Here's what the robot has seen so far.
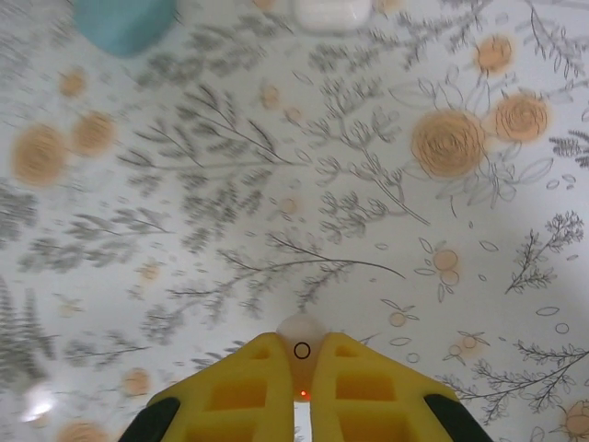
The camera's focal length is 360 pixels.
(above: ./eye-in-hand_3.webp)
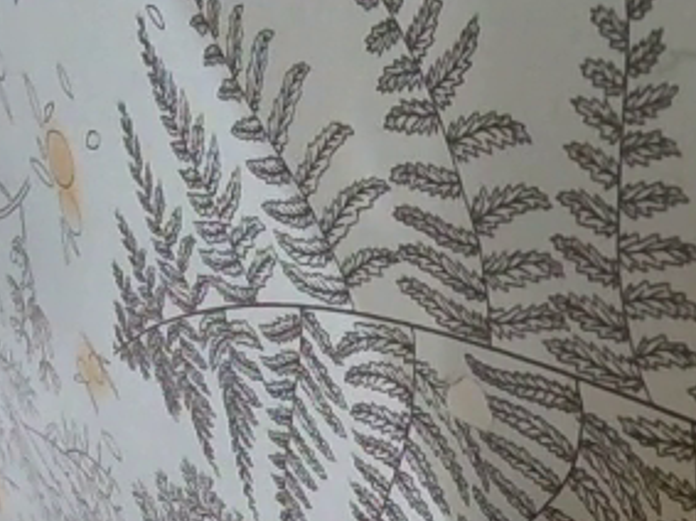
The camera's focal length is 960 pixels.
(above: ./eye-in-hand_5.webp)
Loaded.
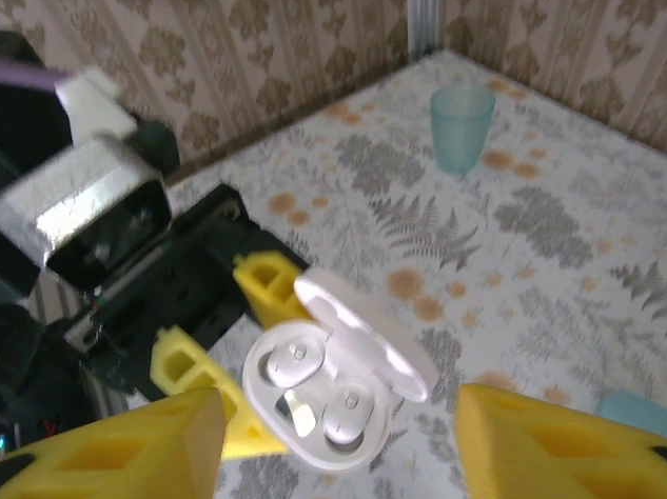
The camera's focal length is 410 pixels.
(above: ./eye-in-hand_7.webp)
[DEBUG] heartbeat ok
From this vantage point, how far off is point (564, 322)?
Judging by eye, point (564, 322) is 41.2cm from the camera.
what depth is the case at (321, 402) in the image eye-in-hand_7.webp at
Looking through the camera, the case at (321, 402) in the image eye-in-hand_7.webp is about 14.6cm away.
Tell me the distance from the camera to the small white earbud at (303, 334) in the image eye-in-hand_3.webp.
The camera sees the small white earbud at (303, 334) in the image eye-in-hand_3.webp at a depth of 9.0cm.
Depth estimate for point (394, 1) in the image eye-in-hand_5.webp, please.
Point (394, 1) in the image eye-in-hand_5.webp appears at a camera distance of 9.7cm.
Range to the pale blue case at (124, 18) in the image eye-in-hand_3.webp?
The distance between the lens and the pale blue case at (124, 18) in the image eye-in-hand_3.webp is 20.7cm.
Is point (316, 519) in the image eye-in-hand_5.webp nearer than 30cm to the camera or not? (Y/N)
Y
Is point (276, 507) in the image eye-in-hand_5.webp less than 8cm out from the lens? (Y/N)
N
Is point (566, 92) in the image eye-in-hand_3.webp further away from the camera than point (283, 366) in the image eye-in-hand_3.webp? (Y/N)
Y
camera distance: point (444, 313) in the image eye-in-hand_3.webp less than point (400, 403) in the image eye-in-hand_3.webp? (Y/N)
N
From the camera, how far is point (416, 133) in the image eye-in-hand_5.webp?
The z-distance from the camera to point (416, 133) in the image eye-in-hand_5.webp is 9.9cm.
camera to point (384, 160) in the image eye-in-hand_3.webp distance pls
The picture puts point (384, 160) in the image eye-in-hand_3.webp at a depth of 20.6cm.
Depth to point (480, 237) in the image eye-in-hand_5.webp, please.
The distance from the camera to point (480, 237) in the image eye-in-hand_5.webp comes out to 9.4cm.
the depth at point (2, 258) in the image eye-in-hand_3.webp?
The range from the camera to point (2, 258) in the image eye-in-hand_3.webp is 23.9cm.
